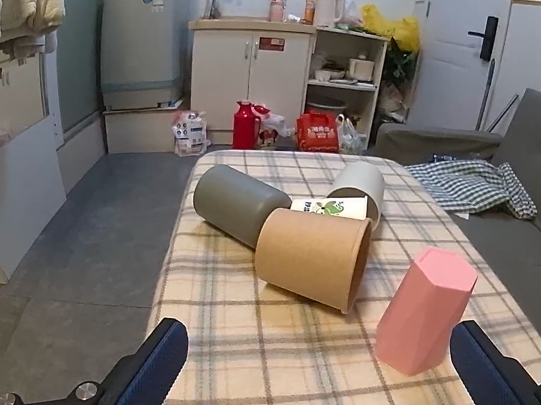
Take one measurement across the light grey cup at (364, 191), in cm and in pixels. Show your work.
Actual size ≈ 6.7 cm
Opposite edges: (340, 173), (382, 205)
Size in pixels = sqrt((382 - 340)^2 + (205 - 173)^2) = 53 px
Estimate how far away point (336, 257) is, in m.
0.260
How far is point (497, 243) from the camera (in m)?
0.833
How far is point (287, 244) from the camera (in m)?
0.276
